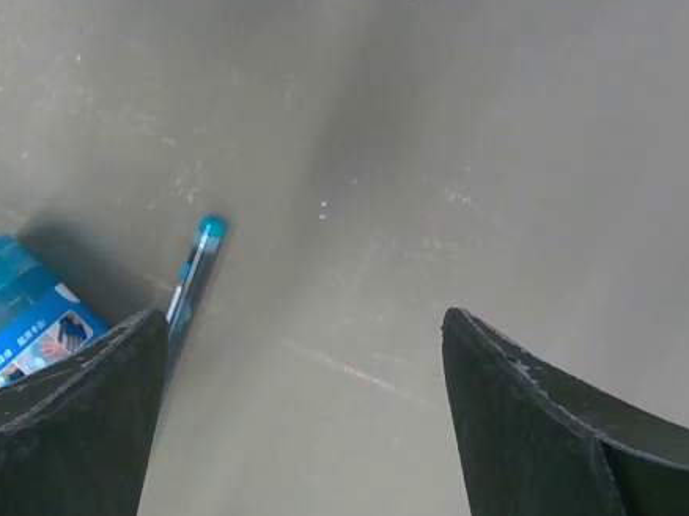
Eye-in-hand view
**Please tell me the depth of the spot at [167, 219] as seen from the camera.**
248 mm

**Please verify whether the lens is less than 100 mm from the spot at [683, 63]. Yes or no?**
no

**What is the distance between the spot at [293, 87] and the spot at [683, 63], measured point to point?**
144 mm

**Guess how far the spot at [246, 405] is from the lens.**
273 mm

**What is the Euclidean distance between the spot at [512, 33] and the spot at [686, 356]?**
153 mm

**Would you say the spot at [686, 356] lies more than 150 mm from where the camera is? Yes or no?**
yes

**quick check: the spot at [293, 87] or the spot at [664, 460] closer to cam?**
the spot at [664, 460]

